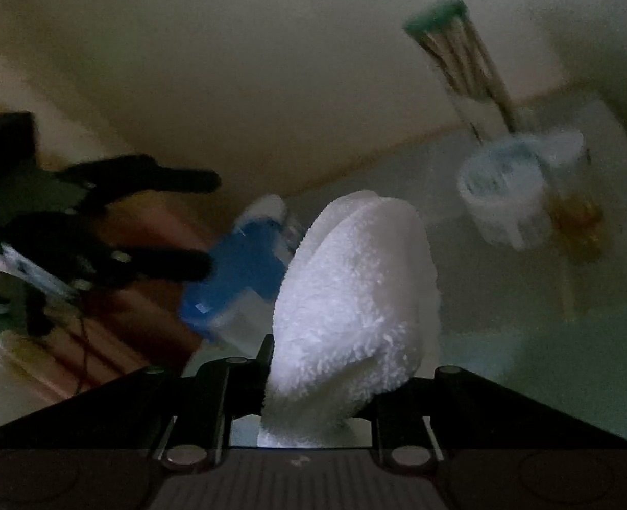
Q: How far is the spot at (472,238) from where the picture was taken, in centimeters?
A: 33.8 centimeters.
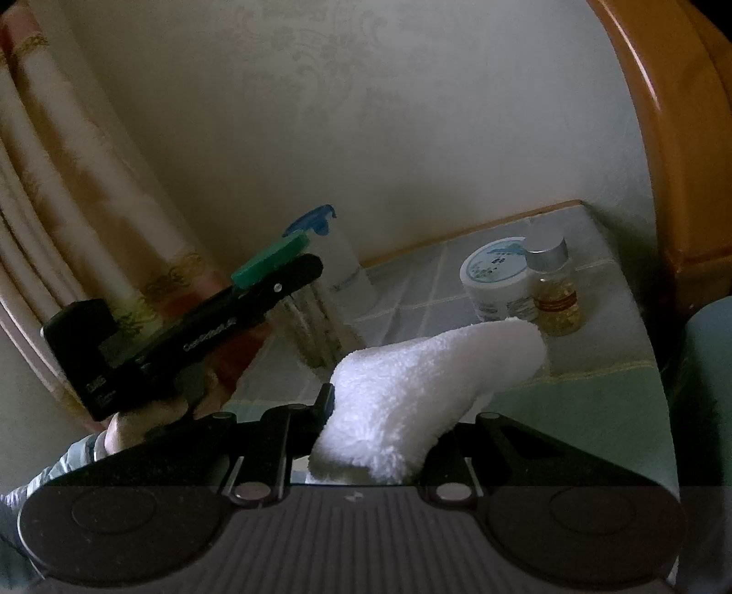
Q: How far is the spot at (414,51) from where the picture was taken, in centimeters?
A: 39.5 centimeters.
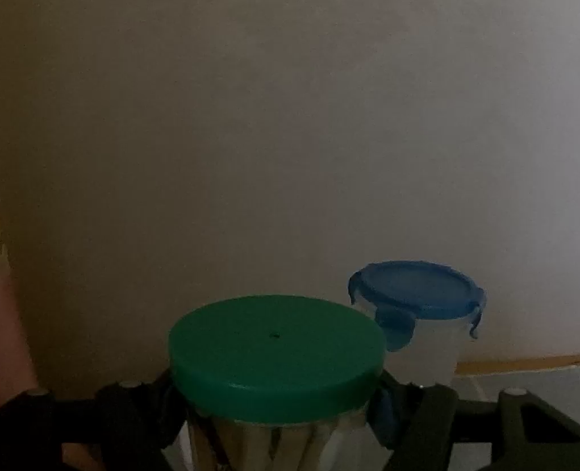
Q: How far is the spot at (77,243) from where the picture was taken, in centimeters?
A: 40.0 centimeters.
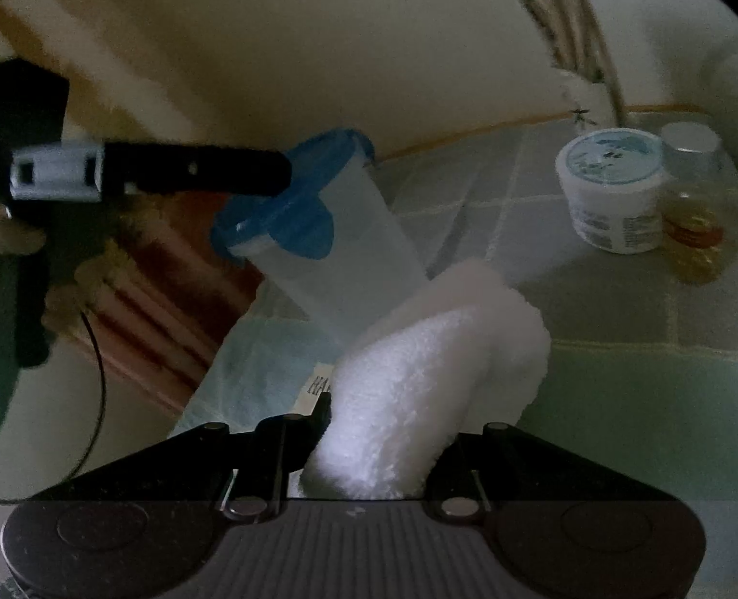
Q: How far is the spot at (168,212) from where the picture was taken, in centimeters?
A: 48.6 centimeters.
